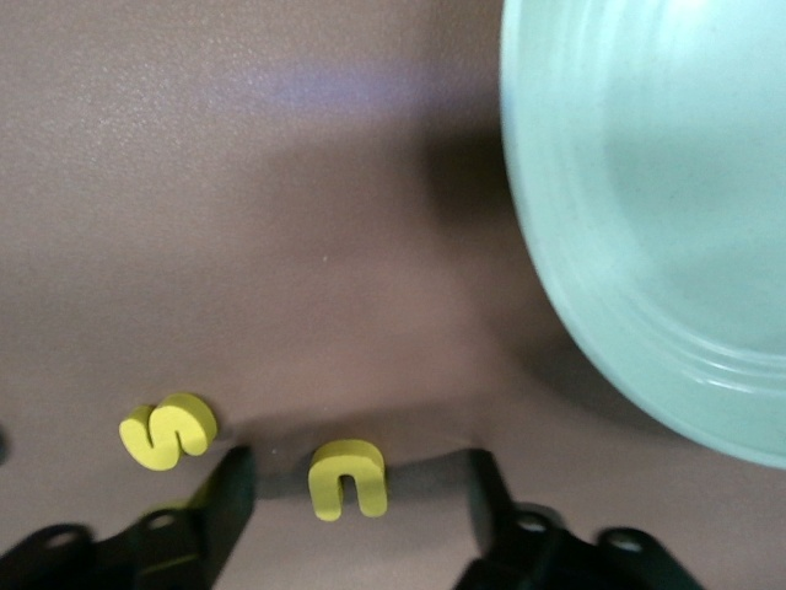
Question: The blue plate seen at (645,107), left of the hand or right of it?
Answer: Going by the photo, right.

